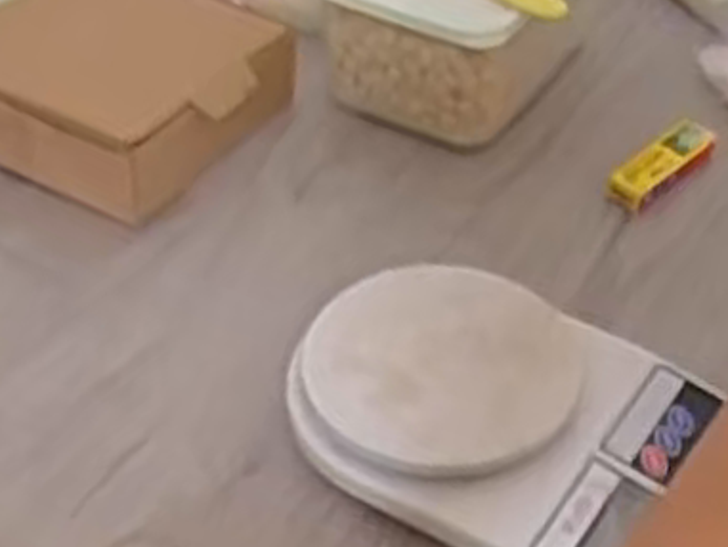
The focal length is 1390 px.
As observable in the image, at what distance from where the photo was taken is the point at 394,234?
0.816m

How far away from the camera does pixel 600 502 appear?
629mm

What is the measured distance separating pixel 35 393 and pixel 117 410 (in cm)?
4.5

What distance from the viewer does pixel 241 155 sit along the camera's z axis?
2.787 feet

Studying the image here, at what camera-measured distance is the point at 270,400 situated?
71.8cm

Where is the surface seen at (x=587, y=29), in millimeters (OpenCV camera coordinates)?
(157, -172, 968)

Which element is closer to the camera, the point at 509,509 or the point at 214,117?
the point at 509,509

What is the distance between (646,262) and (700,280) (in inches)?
1.27

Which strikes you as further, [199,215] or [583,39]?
[583,39]

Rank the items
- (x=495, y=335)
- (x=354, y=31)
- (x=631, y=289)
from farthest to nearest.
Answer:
(x=354, y=31) → (x=631, y=289) → (x=495, y=335)

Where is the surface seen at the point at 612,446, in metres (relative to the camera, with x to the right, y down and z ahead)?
(0.117, 0.082, 0.655)

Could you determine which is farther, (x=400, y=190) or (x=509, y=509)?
(x=400, y=190)

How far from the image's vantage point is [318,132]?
887mm

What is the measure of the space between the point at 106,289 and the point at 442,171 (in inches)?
8.74

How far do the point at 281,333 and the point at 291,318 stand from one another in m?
0.012

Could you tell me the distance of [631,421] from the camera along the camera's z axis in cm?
66.5

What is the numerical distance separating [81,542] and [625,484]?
250 mm

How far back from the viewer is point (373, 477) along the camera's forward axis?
640 mm

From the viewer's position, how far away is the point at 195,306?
0.753 m

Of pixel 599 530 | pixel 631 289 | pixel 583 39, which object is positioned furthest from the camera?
pixel 583 39

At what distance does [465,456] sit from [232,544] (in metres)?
0.113

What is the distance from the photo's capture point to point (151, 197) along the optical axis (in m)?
0.809

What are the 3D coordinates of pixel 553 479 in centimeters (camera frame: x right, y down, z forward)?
(8.7, 9.4, 63.7)
